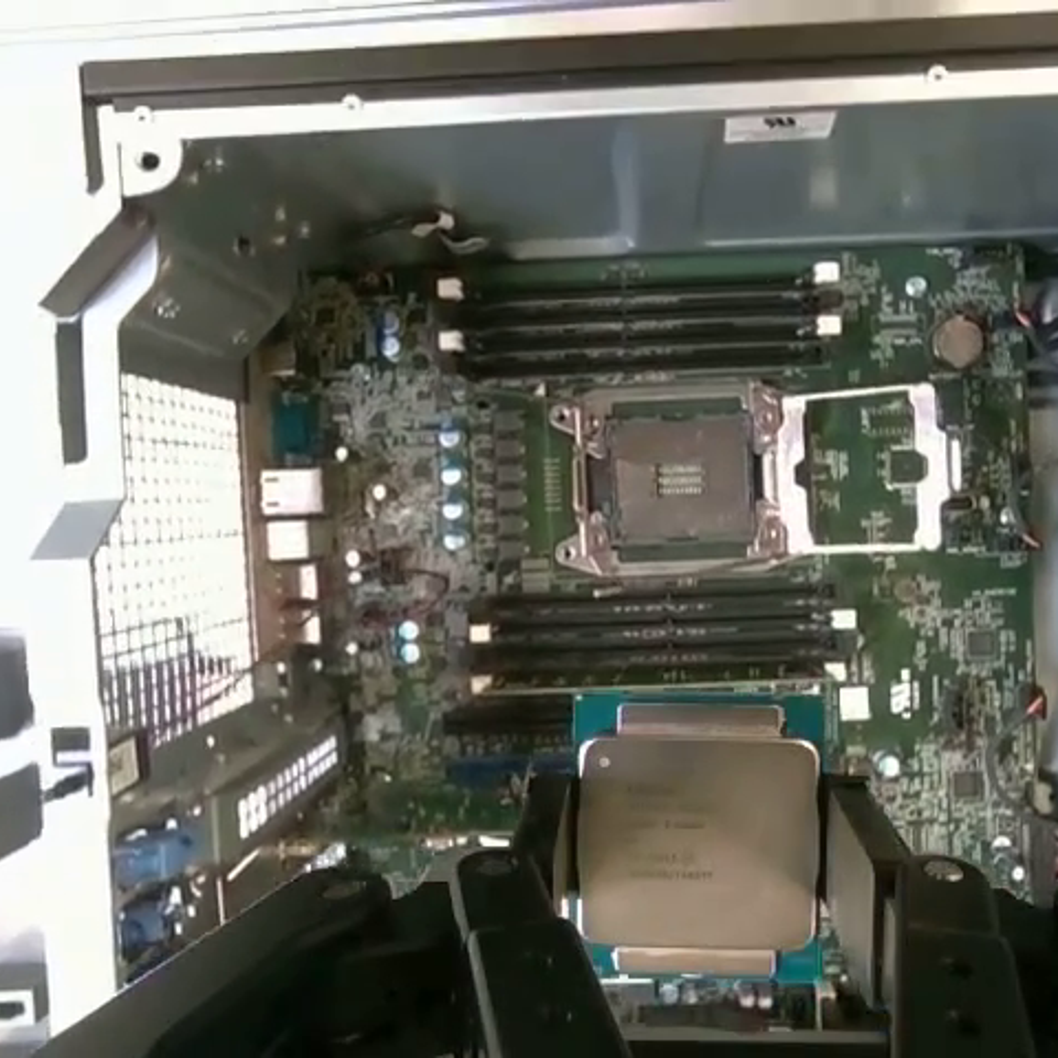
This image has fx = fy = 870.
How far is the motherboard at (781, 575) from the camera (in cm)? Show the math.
Physical size ≈ 28.5 cm
Edge pixels: (341, 586), (1030, 569)
Size in pixels = √((1030 - 341)² + (586 - 569)²) = 689 px
Distance from the camera = focal length × physical size / size in pixels = 870 × 28.5 / 689 = 36.0 cm
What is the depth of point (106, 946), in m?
0.214
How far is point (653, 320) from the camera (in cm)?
35.5
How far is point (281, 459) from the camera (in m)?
0.343
